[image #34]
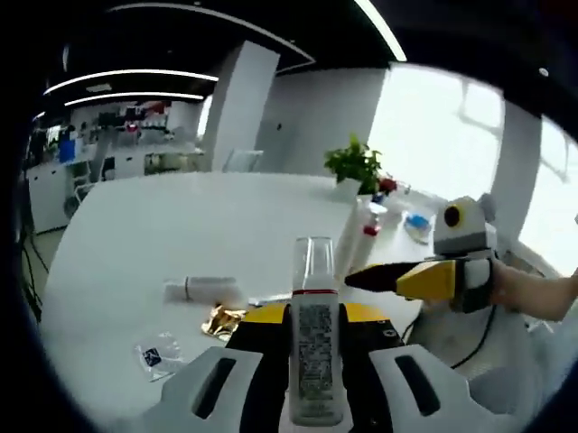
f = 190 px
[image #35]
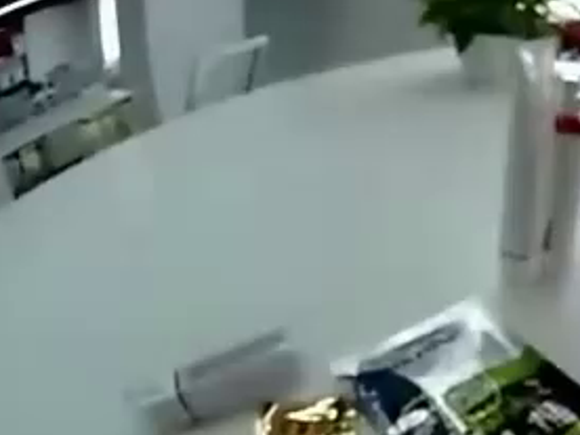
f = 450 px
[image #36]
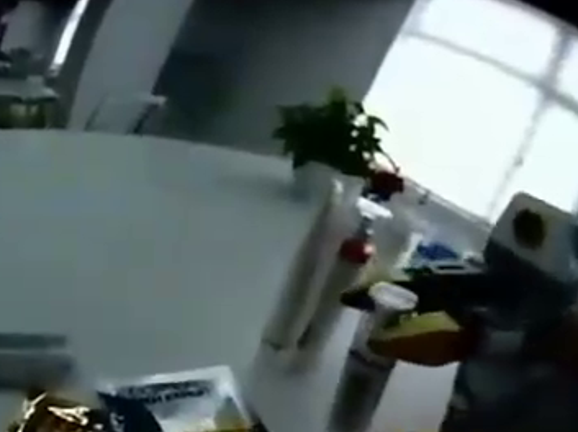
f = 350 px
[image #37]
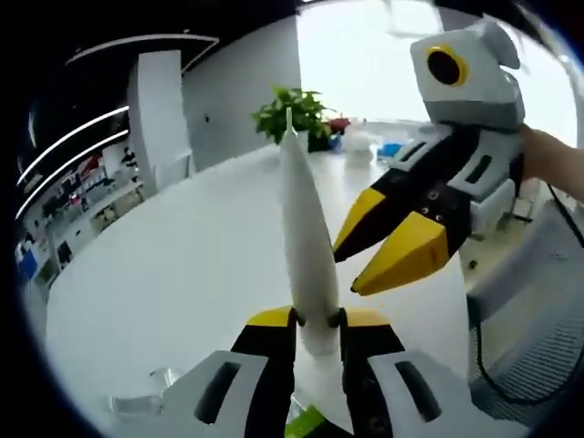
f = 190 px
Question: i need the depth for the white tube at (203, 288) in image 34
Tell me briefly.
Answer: Close to 24 cm.

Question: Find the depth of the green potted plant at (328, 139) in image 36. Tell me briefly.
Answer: The depth is 103 cm.

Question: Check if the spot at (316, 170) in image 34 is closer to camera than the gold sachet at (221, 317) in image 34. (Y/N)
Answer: N

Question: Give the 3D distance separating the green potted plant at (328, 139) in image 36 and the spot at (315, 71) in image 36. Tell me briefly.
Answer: Close to 186 cm.

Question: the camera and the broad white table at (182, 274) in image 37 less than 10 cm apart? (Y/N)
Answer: N

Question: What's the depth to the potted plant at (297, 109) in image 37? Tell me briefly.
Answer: Looks like 76 cm.

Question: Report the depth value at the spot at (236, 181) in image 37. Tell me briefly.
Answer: It's about 66 cm away.

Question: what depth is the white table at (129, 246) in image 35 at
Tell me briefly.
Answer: About 52 cm from the camera.

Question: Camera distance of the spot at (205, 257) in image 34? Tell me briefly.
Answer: Estimated at 34 cm.

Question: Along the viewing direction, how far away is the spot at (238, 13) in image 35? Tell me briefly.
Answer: 284 cm, roughly.

